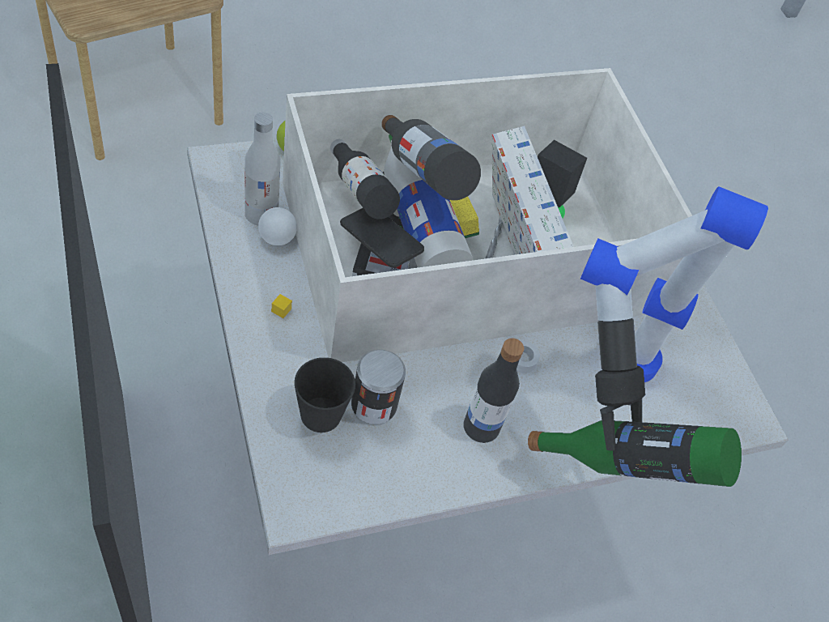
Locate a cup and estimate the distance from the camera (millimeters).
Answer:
(323,392), 1542 millimeters

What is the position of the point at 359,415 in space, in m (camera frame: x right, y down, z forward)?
(-0.087, 0.164, 1.532)

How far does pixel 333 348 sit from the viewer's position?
1.559 m

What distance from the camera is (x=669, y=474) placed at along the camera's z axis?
129.4 centimetres

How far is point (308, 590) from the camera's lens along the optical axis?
2.232 metres

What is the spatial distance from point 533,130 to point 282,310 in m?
0.613

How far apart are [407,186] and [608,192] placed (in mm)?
448

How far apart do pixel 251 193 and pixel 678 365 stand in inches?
31.34

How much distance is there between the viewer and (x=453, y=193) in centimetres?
146.3

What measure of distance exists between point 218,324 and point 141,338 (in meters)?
0.202

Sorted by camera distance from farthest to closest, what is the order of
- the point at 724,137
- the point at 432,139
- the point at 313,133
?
the point at 724,137 > the point at 313,133 > the point at 432,139

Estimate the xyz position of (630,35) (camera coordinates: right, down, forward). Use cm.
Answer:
(79.7, -101.9, 361.0)

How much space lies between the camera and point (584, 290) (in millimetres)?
1620

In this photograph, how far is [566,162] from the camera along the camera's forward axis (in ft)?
5.775

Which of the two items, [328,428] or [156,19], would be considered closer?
[328,428]

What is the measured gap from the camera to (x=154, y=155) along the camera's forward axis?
293.7 cm

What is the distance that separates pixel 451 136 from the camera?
1812mm

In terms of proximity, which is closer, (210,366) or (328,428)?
(328,428)
